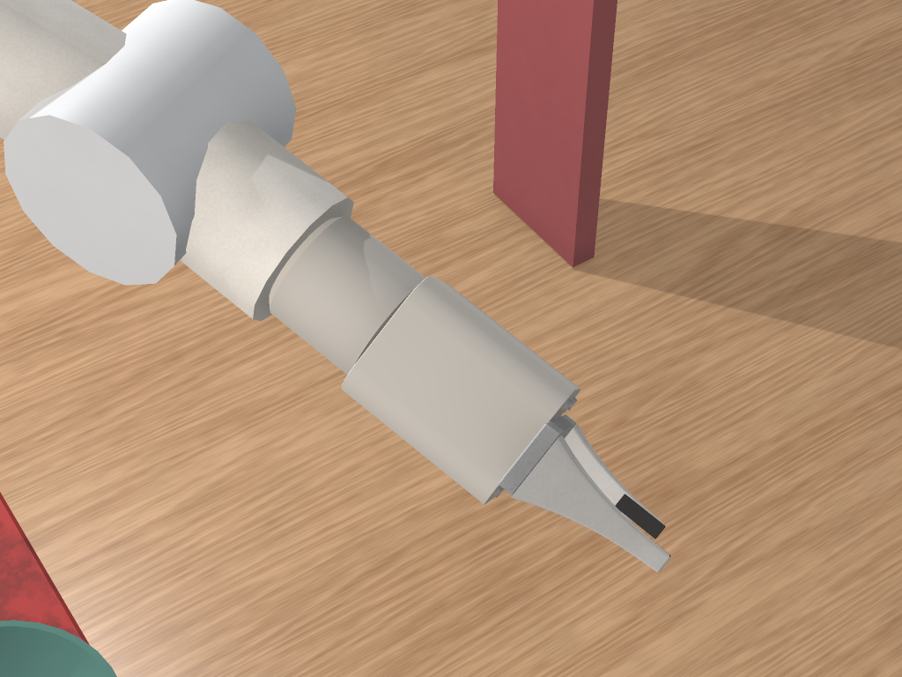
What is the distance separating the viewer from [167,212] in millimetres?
493

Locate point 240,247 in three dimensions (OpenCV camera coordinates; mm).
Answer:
(-71, -31, 502)

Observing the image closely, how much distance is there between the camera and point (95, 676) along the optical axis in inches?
25.21

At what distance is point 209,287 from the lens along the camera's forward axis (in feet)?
6.54

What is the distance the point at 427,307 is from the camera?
0.49m

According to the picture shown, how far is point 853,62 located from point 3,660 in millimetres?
1970

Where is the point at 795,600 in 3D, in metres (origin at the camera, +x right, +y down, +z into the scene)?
(0.381, 0.289, 1.645)

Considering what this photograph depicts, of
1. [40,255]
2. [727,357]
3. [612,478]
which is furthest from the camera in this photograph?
[40,255]

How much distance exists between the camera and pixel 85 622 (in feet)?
5.34

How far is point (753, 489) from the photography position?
1.75 meters

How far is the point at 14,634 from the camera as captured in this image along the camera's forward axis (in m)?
0.65

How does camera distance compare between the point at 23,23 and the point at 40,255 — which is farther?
the point at 40,255

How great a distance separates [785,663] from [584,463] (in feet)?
3.67

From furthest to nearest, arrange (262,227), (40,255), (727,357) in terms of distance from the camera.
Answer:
(40,255) > (727,357) > (262,227)

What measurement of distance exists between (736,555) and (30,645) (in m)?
1.16

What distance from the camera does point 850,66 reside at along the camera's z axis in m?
2.34

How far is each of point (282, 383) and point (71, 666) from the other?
4.032 ft

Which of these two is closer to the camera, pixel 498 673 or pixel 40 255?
pixel 498 673

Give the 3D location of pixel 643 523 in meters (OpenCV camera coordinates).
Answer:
(0.072, 0.069, 0.554)

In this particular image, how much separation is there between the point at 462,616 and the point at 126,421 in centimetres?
49.9

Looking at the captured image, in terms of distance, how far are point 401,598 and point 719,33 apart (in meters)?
1.19

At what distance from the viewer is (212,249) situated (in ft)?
1.66
